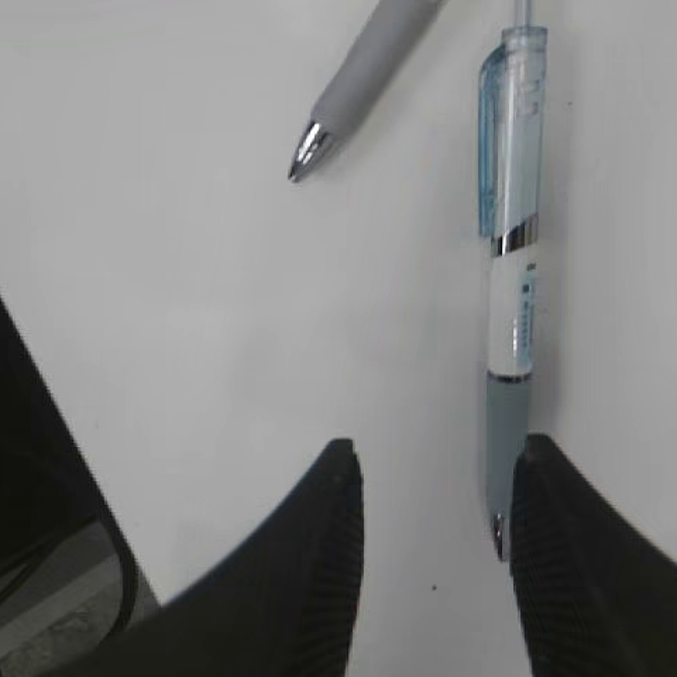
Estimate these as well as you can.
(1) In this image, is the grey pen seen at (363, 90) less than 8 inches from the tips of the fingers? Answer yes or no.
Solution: Yes
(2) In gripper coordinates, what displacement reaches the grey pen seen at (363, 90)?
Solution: Left by 0.6 inches, then up by 2.1 inches, then forward by 3.0 inches
